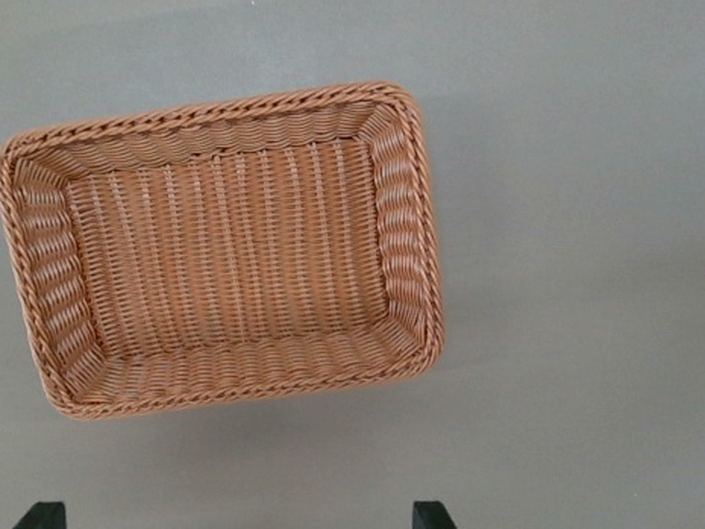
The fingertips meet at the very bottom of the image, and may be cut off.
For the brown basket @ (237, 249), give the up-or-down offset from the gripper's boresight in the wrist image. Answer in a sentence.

To bring the jaws onto the brown basket @ (237, 249) vertically in the wrist view, the gripper should travel 6.9 cm up.

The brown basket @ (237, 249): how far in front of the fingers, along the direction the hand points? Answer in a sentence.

For the fingertips to be even with the brown basket @ (237, 249), the arm must advance 37.4 cm.

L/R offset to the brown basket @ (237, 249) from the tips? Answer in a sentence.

The lateral shift required before the jaws line up with the brown basket @ (237, 249) is 2.7 cm left.

